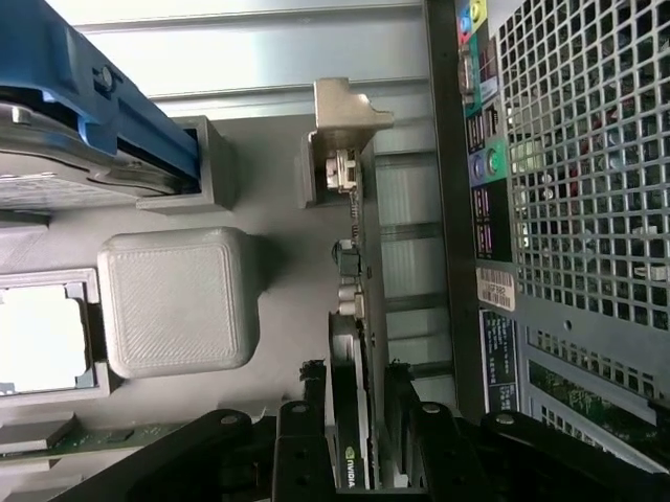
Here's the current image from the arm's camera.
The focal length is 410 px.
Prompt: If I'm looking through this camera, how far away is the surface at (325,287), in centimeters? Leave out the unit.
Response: 22.2

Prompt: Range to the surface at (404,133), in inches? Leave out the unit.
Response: 8.9

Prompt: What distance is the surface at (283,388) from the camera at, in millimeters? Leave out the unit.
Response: 222

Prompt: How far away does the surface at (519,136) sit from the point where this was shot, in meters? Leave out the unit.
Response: 0.164

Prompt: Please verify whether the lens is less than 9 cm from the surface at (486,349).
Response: no

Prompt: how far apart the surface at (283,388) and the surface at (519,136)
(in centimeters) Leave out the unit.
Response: 16.7

